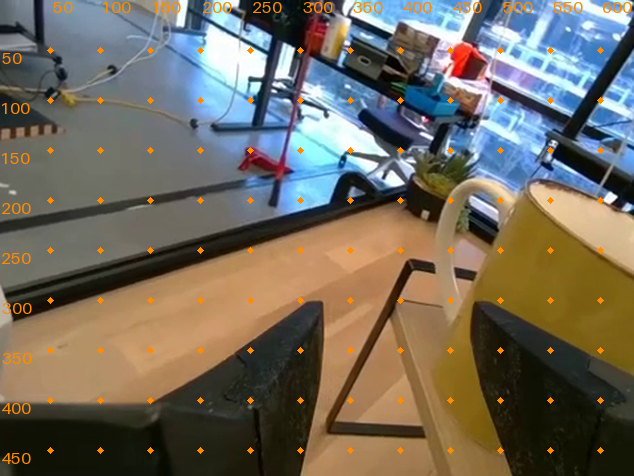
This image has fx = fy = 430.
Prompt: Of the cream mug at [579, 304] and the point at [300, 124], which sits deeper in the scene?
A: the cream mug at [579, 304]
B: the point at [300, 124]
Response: B

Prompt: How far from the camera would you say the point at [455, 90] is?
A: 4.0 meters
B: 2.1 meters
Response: B

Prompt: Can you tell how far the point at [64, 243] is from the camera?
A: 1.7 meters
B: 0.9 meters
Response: A

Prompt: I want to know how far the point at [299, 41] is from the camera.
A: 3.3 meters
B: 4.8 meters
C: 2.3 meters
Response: C

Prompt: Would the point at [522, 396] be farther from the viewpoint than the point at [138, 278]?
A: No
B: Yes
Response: A

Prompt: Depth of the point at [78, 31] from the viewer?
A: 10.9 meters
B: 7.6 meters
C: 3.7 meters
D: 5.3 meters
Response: C

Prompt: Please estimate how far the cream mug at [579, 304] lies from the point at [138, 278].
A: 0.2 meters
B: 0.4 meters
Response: B

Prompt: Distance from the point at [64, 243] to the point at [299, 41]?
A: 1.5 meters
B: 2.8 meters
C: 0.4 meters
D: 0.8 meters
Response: A

